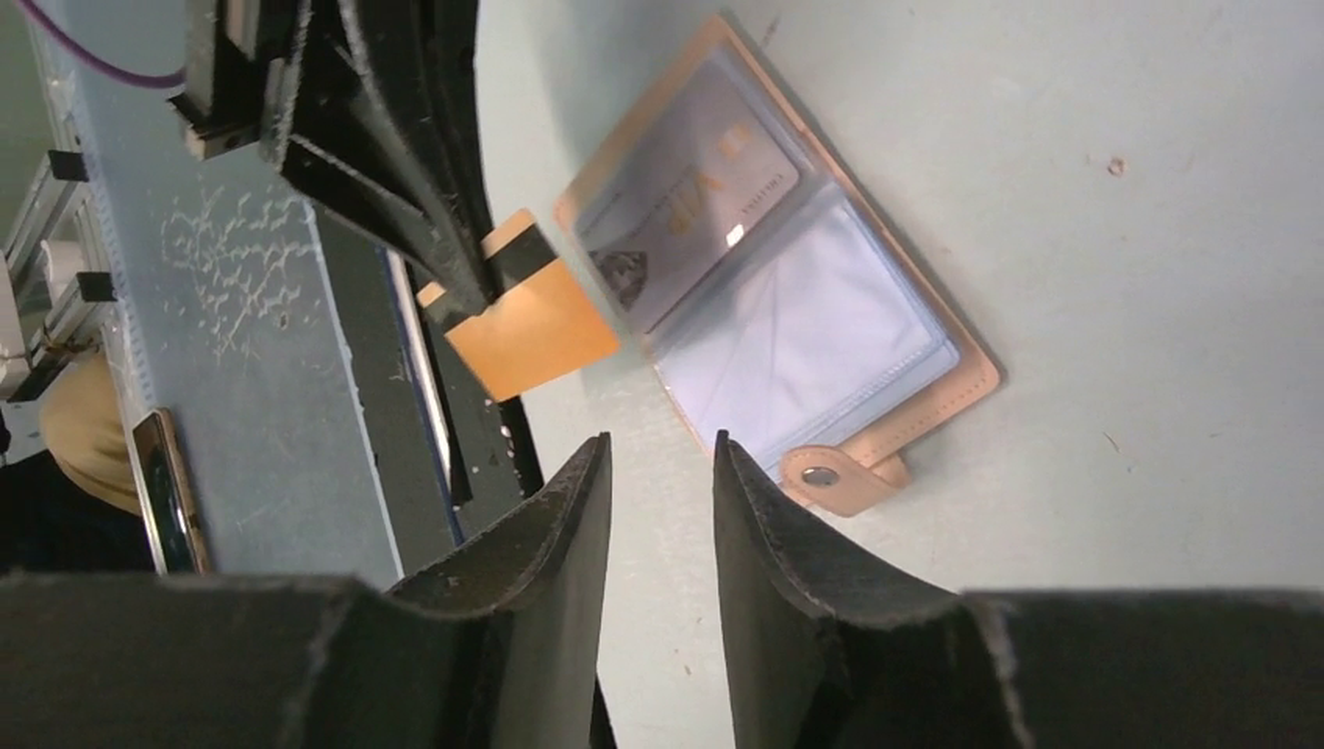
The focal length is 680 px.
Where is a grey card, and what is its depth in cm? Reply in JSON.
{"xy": [704, 175], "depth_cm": 23.9}
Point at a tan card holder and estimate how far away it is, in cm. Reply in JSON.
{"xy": [843, 476], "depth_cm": 19.5}
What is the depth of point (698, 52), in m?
0.242
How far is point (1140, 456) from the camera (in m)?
0.180
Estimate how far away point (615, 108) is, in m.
0.270
